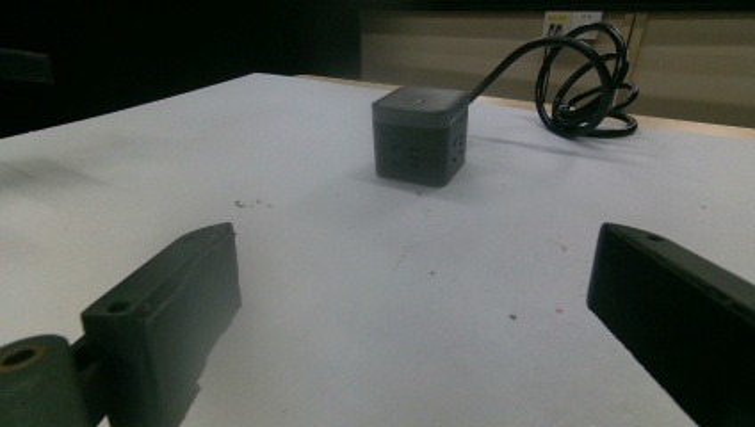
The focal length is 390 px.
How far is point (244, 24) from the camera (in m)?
0.915
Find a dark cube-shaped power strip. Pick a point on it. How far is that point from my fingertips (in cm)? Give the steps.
Where the fingertips would meet: pixel (407, 235), depth: about 11.2 cm
Dark cube-shaped power strip: pixel (421, 114), depth: about 26.1 cm
Forward = object depth - fingertip depth = 26.1 - 11.2 = 14.9 cm
Right of the fingertips: about 2.1 cm
Down from the fingertips: about -7.3 cm
Straight-line distance = sqrt(forward^2 + right^2 + down^2) = sqrt(14.9^2 + 2.1^2 + (-7.3)^2) = 16.7 cm
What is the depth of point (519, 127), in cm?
37.9
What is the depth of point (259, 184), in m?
0.307
